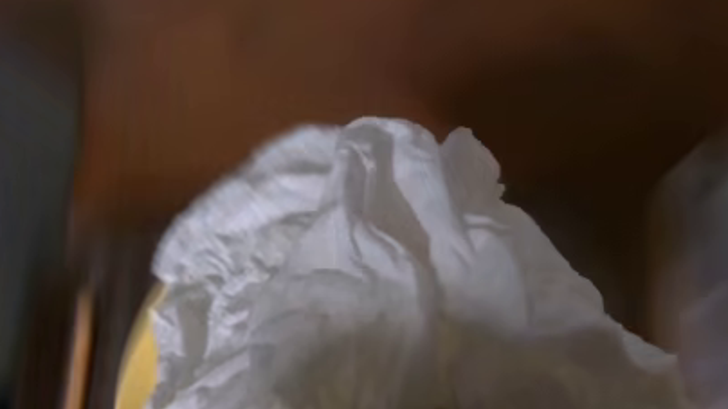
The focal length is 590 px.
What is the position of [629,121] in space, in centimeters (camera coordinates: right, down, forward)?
(12.1, -3.8, 25.8)

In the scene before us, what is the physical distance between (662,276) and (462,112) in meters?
0.117

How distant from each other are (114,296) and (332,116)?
14.0 cm

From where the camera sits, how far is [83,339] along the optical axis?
0.293 metres

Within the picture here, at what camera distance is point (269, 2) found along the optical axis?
1.051 ft

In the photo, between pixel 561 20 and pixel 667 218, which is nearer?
pixel 667 218

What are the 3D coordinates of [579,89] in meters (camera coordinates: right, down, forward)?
(0.101, -0.054, 0.268)

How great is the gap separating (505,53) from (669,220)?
0.109m

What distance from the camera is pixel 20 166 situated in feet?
0.984

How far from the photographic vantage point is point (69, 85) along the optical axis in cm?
33.0

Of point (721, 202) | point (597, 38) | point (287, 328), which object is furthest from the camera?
point (597, 38)

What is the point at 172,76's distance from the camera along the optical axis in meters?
0.325

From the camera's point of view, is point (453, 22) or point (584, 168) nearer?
point (584, 168)

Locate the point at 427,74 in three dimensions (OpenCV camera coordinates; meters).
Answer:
(0.032, -0.063, 0.289)

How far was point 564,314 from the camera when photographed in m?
0.115

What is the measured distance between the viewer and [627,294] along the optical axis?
23.9cm

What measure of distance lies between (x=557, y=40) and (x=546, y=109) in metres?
0.035

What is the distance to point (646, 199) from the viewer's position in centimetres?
24.7

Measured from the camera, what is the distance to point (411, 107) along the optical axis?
287 millimetres

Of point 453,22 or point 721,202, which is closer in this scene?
point 721,202

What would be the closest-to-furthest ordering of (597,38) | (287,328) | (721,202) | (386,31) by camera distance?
1. (287,328)
2. (721,202)
3. (597,38)
4. (386,31)

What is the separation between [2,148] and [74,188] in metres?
0.038
